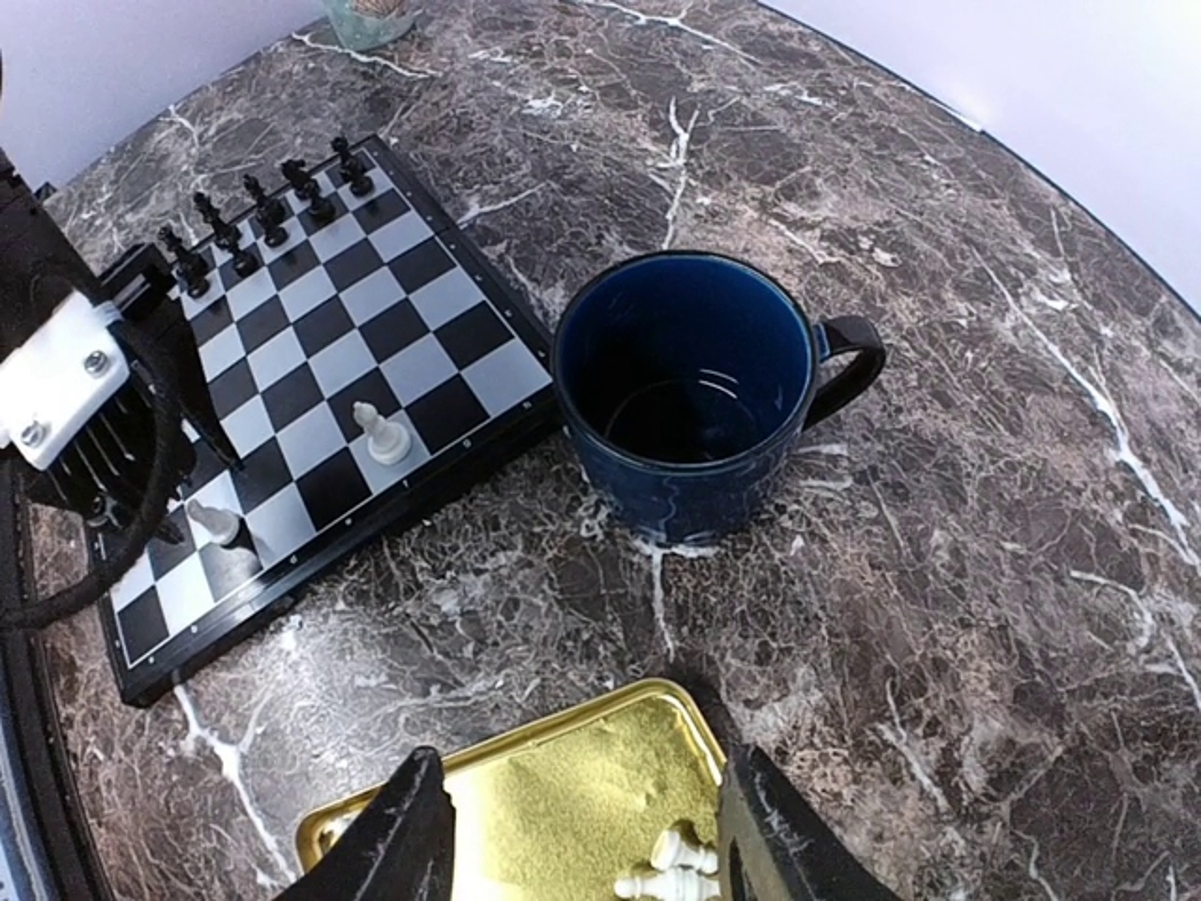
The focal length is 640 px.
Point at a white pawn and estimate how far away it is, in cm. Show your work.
Location: (389, 442)
Endpoints: (352, 407), (403, 457)
Size in pixels = √((403 - 352)² + (457 - 407)²) = 71 px
Actual size ≈ 3.2 cm
Distance = focal length · actual size / size in pixels = 640 · 3.2 / 71 = 28.8 cm
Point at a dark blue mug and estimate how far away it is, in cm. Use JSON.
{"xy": [685, 355], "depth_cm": 26.9}
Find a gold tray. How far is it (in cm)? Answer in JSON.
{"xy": [565, 798], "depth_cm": 22.2}
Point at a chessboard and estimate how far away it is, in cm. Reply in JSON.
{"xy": [378, 308], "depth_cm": 32.6}
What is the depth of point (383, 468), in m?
0.280
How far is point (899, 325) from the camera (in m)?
0.299
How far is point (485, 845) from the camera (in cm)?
21.6
